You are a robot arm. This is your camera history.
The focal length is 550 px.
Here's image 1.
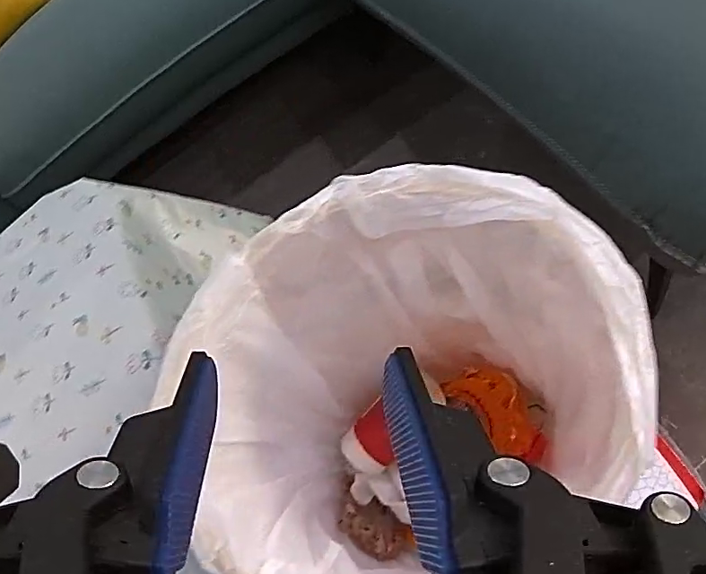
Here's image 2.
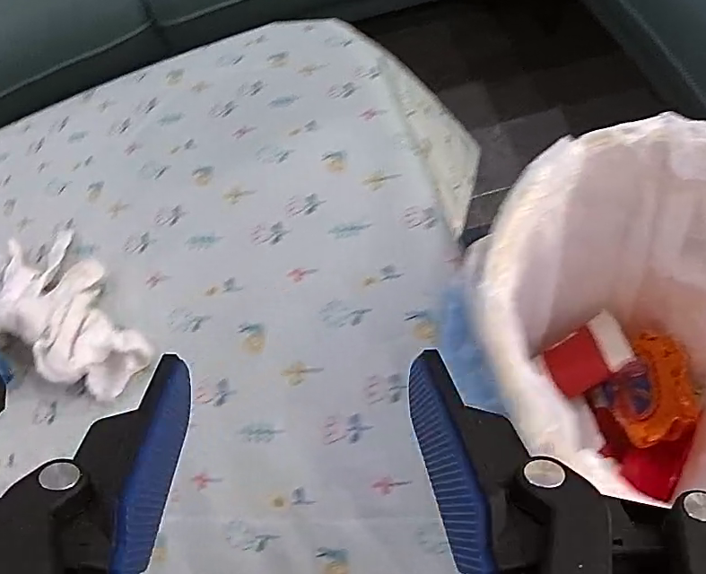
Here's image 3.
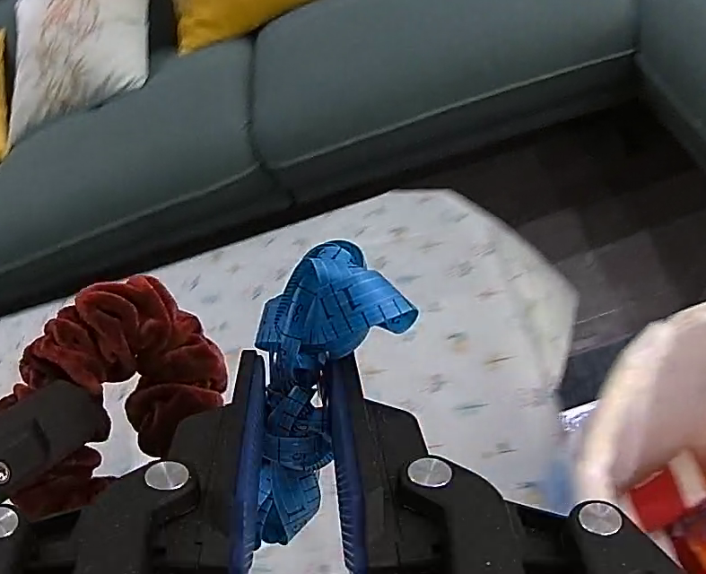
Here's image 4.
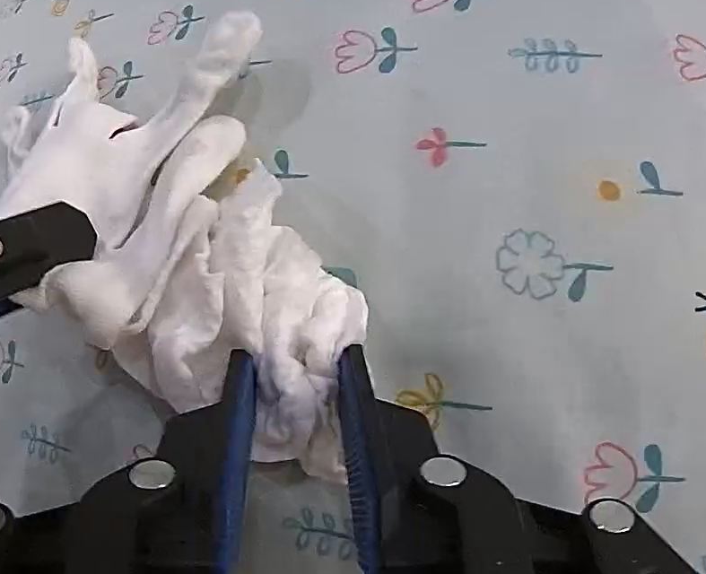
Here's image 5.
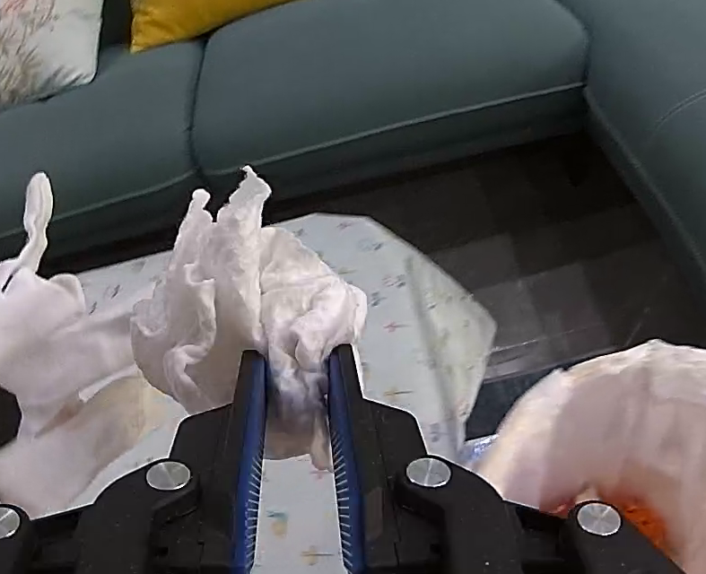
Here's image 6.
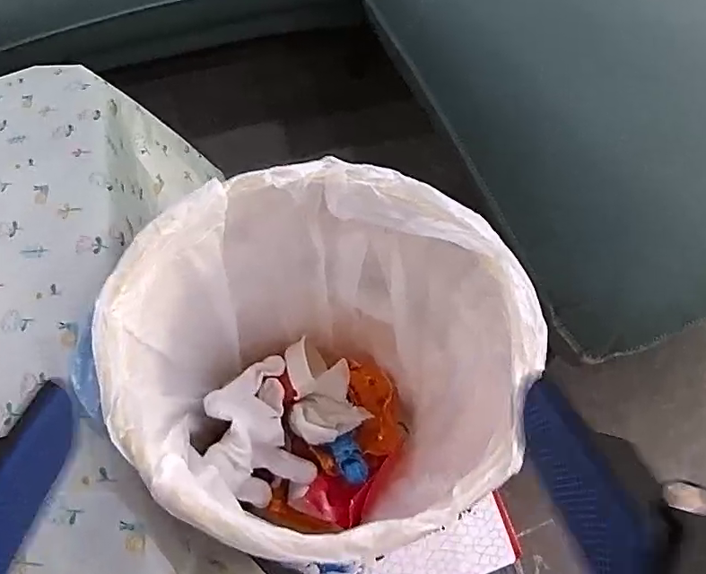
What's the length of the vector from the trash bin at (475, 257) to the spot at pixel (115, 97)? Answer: 0.373 meters
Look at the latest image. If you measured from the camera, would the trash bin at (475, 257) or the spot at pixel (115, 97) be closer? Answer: the trash bin at (475, 257)
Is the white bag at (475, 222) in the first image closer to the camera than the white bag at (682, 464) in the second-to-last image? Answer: yes
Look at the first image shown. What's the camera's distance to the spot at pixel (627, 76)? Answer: 0.405 meters
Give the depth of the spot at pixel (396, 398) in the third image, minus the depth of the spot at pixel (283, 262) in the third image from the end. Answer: 0.280 meters
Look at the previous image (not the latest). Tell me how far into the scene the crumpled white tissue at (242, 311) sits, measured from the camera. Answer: 0.126 meters
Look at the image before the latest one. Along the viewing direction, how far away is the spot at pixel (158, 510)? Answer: 0.071 meters
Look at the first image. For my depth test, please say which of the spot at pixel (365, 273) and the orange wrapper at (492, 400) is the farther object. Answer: the orange wrapper at (492, 400)
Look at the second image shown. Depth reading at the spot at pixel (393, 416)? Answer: 0.283 meters
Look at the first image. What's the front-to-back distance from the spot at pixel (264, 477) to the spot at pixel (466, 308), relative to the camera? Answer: 0.051 meters
